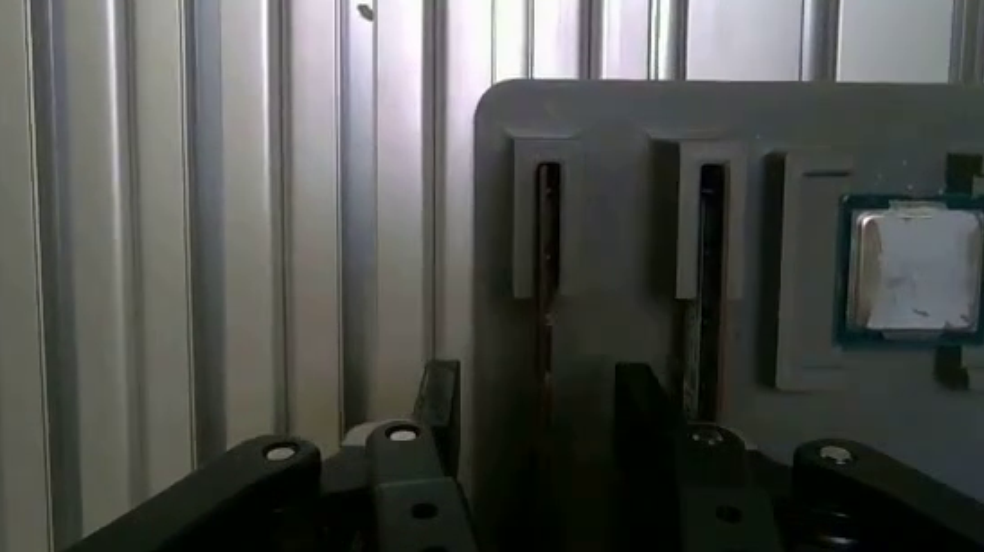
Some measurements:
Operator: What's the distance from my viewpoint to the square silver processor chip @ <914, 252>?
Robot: 16.6 cm
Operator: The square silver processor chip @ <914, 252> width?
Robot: 3.2 cm
